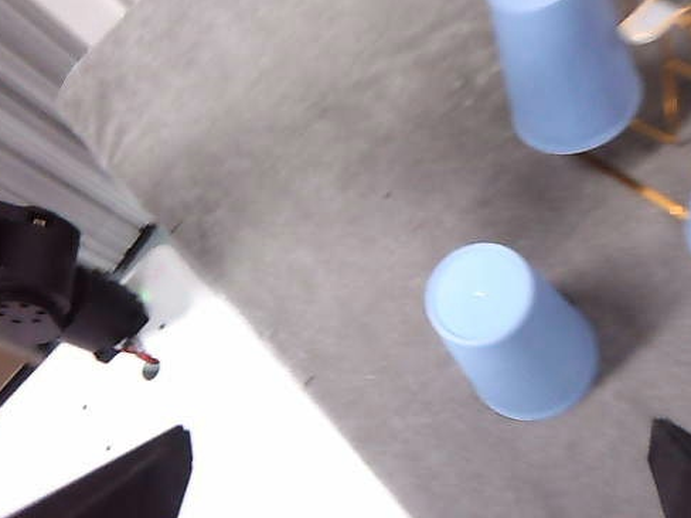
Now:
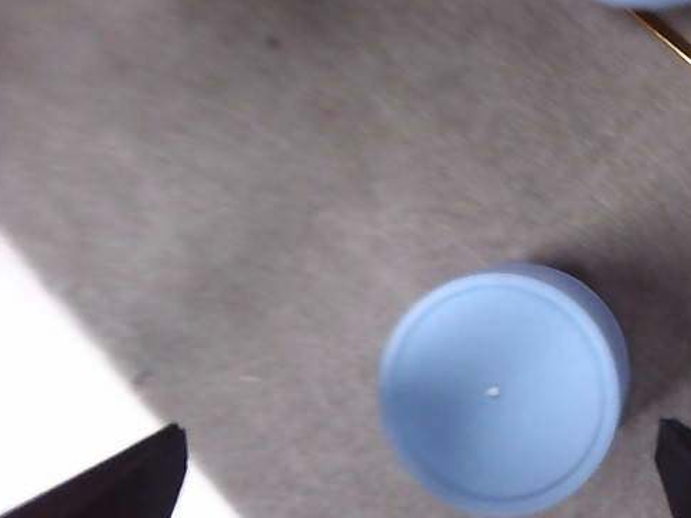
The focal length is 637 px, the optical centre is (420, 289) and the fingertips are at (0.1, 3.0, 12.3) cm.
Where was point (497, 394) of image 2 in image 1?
[483, 295]
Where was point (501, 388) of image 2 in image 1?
[484, 292]
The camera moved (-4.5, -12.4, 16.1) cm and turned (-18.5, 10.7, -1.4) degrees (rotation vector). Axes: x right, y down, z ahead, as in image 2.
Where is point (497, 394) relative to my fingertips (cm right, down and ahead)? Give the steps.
Match in image 1: (483, 295)
Lens distortion: small
With the camera's turn undone = (483, 295) rotated by (18.5, -10.7, 1.4) degrees = (365, 82)
Shift in y = 82 - 394 = -312 px
Pixels from centre = 82 - 289 = -207 px
Depth = (focal length * move down - pixels from centre * move ahead) / shift = (637 * (-12.4) - (-207) * 16.1) / (-312) = (-7898.8 - (-3332.7)) / (-312) = -4566.1 / (-312) = 14.6 cm
Right of the camera = (x - centre x) * depth / focal length = (497 - 420) * 14.6 / 637 = 1.8 cm
Down from the camera = (y - centre y) * depth / focal length = (394 - 289) * 14.6 / 637 = 2.4 cm
Offset = (right, down, depth) - fingertips = (1.8, 2.4, 14.6) - (0.1, 3.0, 12.3) = (1.7, -0.6, 2.3) cm
Between the fingers? no
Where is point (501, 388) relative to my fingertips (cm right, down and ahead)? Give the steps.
Match in image 1: (484, 292)
Lens distortion: small
With the camera's turn undone = (484, 292) rotated by (18.5, -10.7, 1.4) degrees = (366, 79)
Shift in y = 79 - 388 = -309 px
Pixels from centre = 79 - 289 = -210 px
Depth = (focal length * move down - pixels from centre * move ahead) / shift = (637 * (-12.4) - (-210) * 16.1) / (-309) = (-7898.8 - (-3381)) / (-309) = -4517.8 / (-309) = 14.6 cm
Right of the camera = (x - centre x) * depth / focal length = (501 - 420) * 14.6 / 637 = 1.9 cm
Down from the camera = (y - centre y) * depth / focal length = (388 - 289) * 14.6 / 637 = 2.3 cm
Offset = (right, down, depth) - fingertips = (1.9, 2.3, 14.6) - (0.1, 3.0, 12.3) = (1.8, -0.7, 2.3) cm
Between the fingers? no
